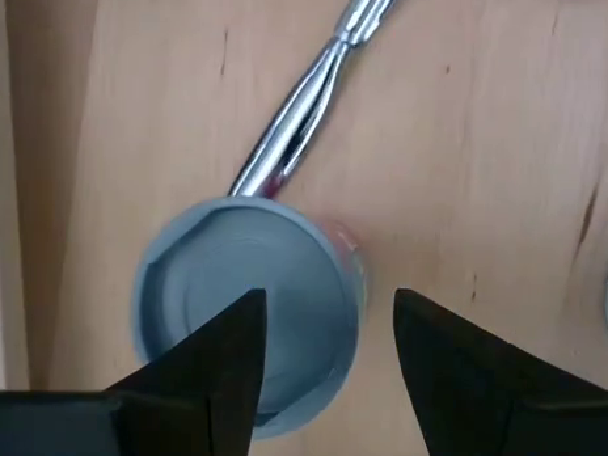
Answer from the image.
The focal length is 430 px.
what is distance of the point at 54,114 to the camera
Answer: 0.217 m from the camera.
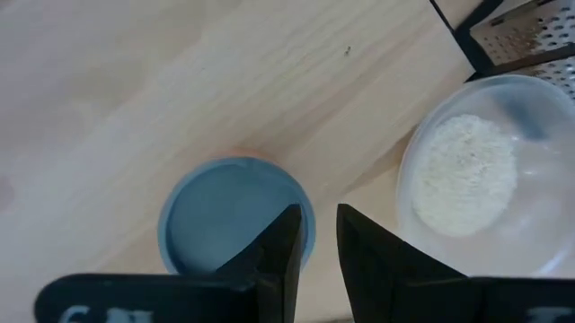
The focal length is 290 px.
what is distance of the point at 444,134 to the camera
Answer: 0.228 m from the camera.
